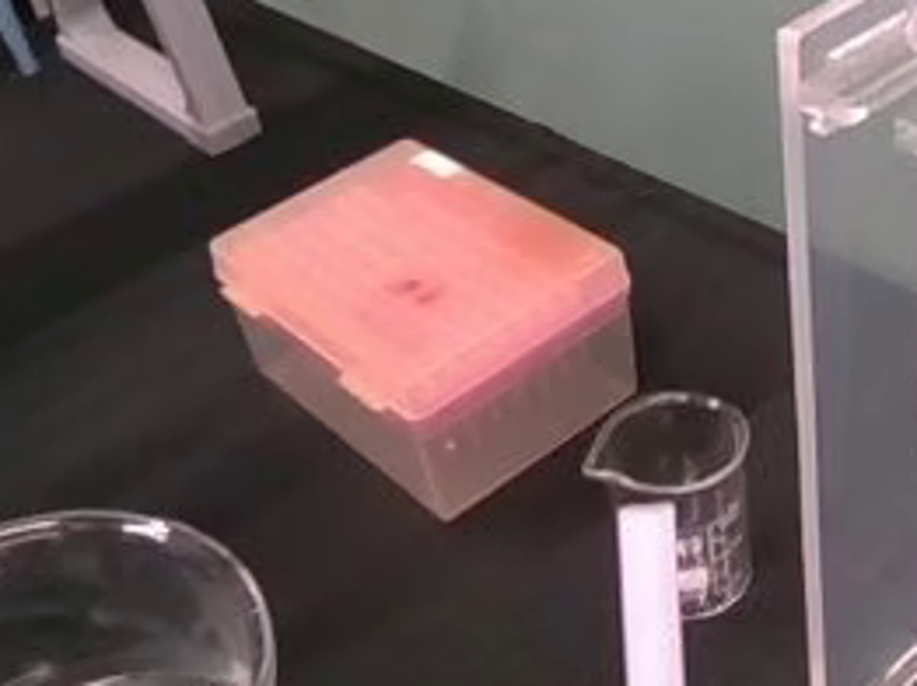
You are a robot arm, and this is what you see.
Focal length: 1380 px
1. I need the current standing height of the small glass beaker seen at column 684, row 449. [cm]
approximately 5 cm
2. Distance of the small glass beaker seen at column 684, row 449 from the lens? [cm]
approximately 36 cm
